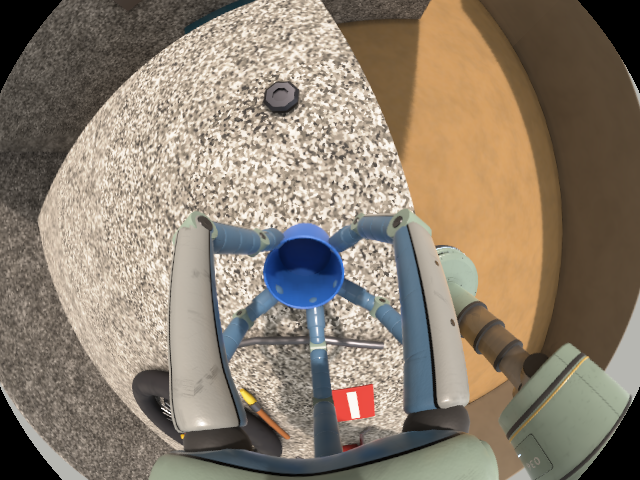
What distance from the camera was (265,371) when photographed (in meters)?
0.326

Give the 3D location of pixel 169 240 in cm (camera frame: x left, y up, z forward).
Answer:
(24.0, -0.1, 28.0)

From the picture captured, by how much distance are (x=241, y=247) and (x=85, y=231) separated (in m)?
0.556

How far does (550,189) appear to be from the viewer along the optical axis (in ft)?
3.177

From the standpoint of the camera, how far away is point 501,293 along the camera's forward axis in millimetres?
1149

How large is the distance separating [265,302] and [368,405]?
1.236 feet

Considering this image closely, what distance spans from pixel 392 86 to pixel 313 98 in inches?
40.43

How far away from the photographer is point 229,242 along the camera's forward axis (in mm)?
86

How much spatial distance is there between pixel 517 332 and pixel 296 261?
2303 mm

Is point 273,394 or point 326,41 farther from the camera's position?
point 273,394

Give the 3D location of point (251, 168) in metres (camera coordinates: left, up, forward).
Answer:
(0.090, 0.094, 0.257)

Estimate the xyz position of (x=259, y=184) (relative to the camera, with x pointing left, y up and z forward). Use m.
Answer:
(0.078, 0.072, 0.261)

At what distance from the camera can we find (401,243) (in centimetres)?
7.0

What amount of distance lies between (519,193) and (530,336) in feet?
5.171

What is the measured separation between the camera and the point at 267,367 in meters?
0.324

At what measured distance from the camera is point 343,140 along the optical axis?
0.248 m

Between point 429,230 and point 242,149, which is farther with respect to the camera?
point 242,149

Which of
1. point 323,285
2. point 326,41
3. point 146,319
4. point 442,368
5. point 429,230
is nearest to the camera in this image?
point 442,368

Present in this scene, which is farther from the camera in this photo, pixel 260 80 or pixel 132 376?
pixel 132 376

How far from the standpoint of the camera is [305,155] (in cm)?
25.3

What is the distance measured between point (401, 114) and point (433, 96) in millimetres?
272

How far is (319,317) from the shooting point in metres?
0.161

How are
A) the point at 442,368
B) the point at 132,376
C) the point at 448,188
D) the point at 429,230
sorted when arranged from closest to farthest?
the point at 442,368 → the point at 429,230 → the point at 132,376 → the point at 448,188
